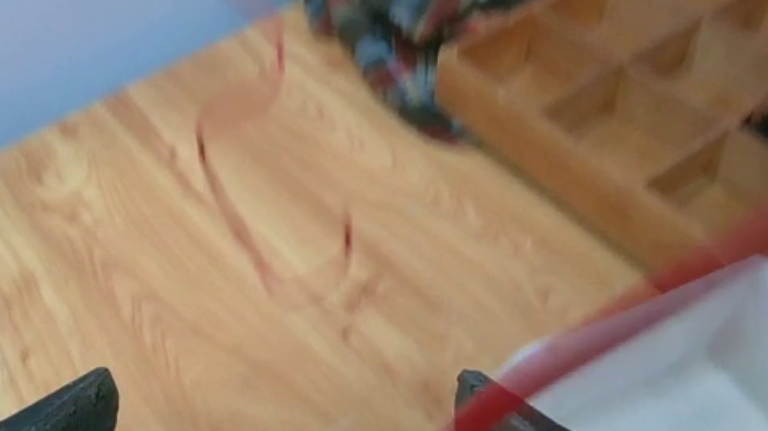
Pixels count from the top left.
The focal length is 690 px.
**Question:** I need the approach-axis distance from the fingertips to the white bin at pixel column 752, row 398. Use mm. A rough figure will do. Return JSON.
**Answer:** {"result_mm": 118}

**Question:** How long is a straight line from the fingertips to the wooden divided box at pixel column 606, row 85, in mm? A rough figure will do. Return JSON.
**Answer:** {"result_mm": 426}

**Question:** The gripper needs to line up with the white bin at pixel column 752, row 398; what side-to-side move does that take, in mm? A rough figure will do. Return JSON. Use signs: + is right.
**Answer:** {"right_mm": 244}

